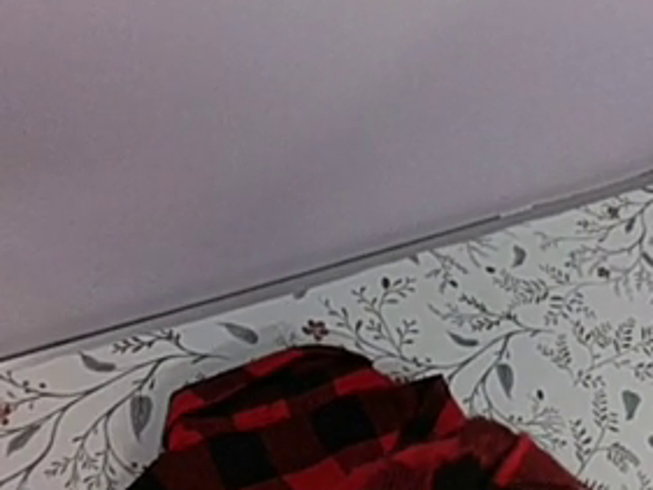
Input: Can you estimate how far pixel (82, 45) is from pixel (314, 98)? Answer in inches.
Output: 6.2
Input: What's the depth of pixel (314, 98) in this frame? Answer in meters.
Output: 0.466
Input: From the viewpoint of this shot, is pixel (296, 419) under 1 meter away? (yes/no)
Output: yes
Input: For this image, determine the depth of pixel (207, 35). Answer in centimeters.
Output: 38.6
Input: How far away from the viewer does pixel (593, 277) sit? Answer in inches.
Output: 28.0
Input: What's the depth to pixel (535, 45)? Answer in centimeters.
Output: 53.6
